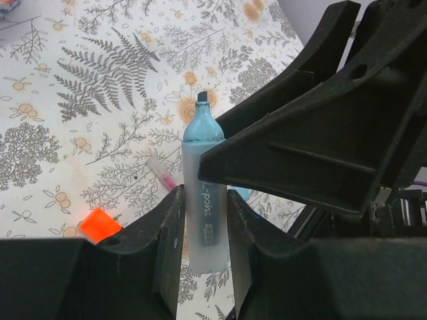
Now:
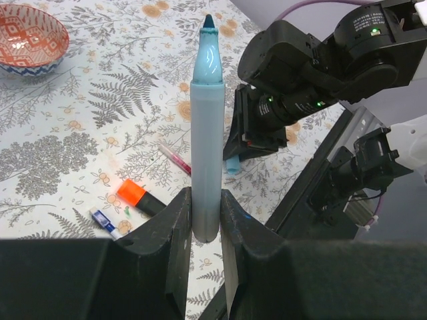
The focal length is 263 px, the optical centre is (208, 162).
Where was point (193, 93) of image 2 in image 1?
moved
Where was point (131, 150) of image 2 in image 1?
[107, 160]
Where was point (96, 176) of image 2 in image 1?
[51, 196]
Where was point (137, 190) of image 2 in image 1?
[109, 223]
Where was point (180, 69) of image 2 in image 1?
[189, 52]
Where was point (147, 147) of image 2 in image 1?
[130, 159]
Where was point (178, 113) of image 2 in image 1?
[178, 114]
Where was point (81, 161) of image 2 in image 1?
[30, 170]
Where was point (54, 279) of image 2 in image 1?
on the gripper
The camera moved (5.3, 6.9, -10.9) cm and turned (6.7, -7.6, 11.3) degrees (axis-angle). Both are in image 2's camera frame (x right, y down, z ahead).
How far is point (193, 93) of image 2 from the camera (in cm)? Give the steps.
Same point in image 1: it moved, so can't triangulate
Estimated depth ≈ 10.3 cm
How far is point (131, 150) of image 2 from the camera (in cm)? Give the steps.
Same point in image 1: (107, 160)
Lens distortion: small
With the camera's turn undone = (107, 160) rotated by (-6.7, 7.6, -11.3) degrees = (149, 206)
Shift in y = 206 − 150 = 56 px
Pixels from centre = 206 − 162 = 44 px
Depth = (focal length × move down − pixels from centre × move ahead) ÷ shift = (263 × 6.9 − 44 × (-10.9)) ÷ 56 = (1814.7 − (-479.6)) ÷ 56 = 2294.3 ÷ 56 = 41.0 cm
